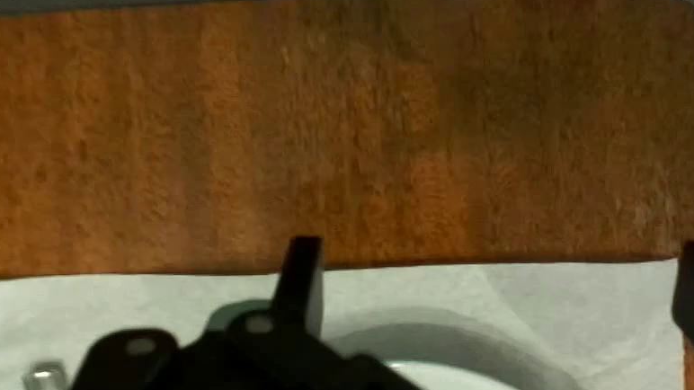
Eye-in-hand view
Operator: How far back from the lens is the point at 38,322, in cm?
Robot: roughly 28.3 centimetres
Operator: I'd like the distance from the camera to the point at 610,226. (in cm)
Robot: roughly 29.1 centimetres
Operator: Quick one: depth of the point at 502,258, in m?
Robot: roughly 0.289 metres
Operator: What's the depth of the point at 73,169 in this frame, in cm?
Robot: roughly 28.4 centimetres
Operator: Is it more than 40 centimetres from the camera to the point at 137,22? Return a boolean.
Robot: false
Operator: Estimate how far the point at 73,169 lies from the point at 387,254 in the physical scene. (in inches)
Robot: roughly 5.4 inches
